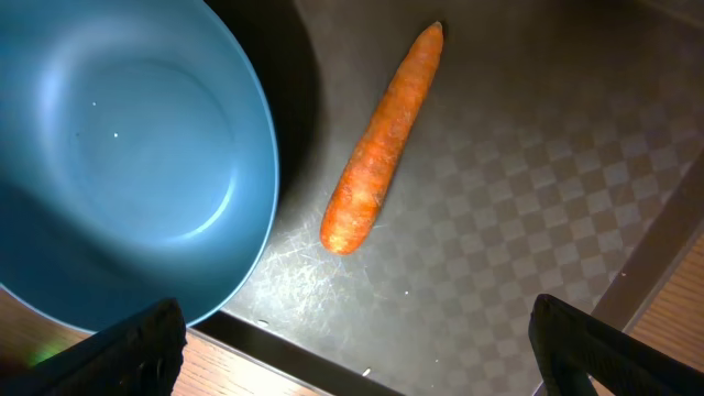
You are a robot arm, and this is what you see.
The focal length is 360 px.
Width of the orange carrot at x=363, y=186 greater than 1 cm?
yep
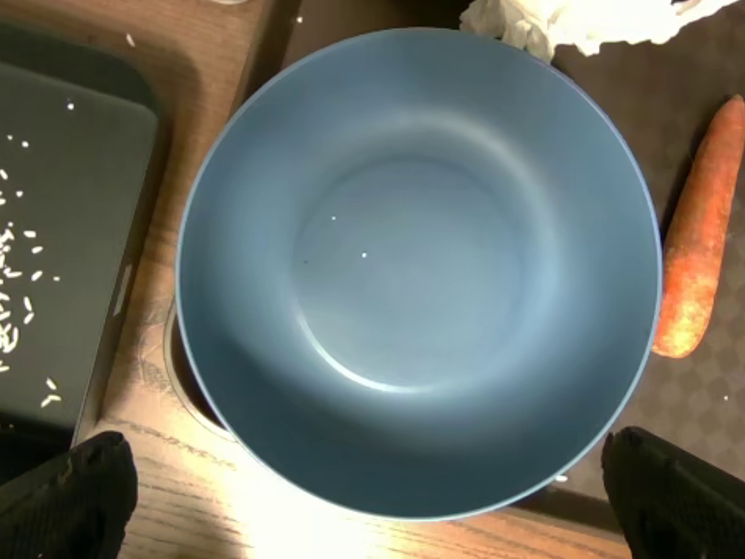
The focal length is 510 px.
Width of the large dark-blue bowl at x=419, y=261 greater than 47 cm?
nope
